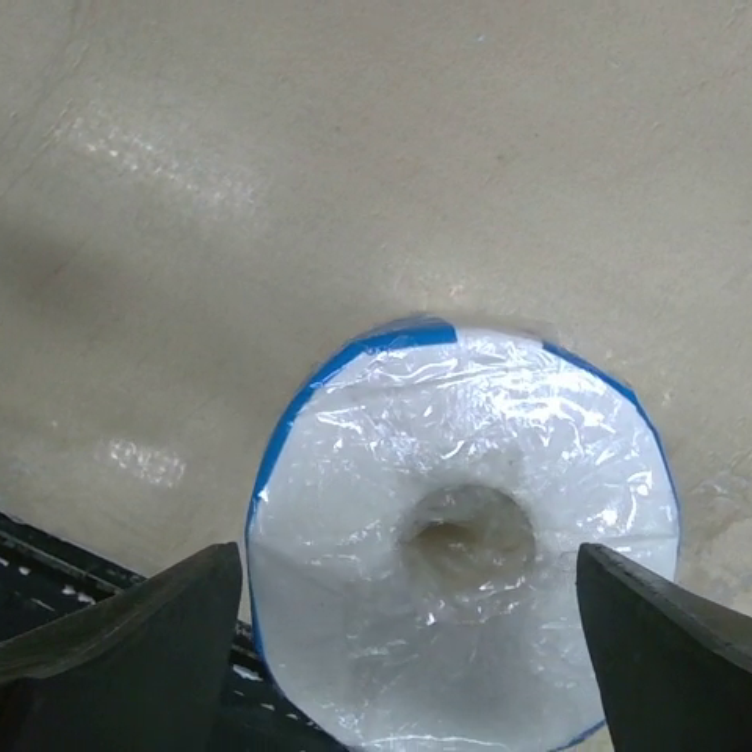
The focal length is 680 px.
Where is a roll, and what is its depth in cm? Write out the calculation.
Position in the image: (462, 455)
Endpoints: (246, 532), (677, 539)
Apparent size = sqrt((677 - 246)^2 + (539 - 532)^2) = 431 px
True size ≈ 10.3 cm
Depth = focal length * true size / apparent size = 680 * 10.3 / 431 = 16.3 cm
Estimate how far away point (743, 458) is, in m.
0.273
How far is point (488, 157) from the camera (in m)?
0.256
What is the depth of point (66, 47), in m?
0.243
